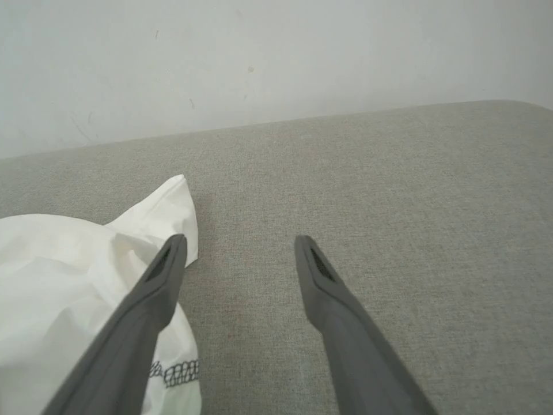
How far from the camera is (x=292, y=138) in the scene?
1.282 ft

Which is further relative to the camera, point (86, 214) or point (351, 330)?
point (86, 214)

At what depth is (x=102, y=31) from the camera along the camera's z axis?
0.46 meters

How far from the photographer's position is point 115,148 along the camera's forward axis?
42.0cm

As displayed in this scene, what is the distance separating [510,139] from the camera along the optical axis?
359 millimetres

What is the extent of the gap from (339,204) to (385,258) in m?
0.07

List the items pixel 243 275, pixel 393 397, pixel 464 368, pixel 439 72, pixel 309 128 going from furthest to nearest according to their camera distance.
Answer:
1. pixel 439 72
2. pixel 309 128
3. pixel 243 275
4. pixel 464 368
5. pixel 393 397

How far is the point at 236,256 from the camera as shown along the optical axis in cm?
23.7

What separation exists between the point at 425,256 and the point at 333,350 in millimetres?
187

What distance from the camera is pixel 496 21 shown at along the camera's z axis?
19.64 inches

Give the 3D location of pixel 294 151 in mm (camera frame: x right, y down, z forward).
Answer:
(21, -70, 359)

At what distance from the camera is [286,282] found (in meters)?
0.22

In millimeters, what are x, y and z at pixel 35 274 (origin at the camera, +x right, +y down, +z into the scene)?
(-176, 49, 184)

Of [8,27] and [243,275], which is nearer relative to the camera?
[243,275]

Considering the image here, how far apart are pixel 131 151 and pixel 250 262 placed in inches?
11.51

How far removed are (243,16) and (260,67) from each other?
87 mm

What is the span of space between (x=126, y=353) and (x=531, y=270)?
270 mm

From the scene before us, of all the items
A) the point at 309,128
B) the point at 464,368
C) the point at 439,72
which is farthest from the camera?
the point at 439,72

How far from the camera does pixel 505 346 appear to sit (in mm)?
183

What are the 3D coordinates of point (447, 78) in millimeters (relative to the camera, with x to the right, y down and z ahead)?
(321, -244, 565)

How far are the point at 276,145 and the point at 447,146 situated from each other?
0.20 metres

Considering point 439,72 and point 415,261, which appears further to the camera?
point 439,72

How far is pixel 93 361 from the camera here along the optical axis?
57mm
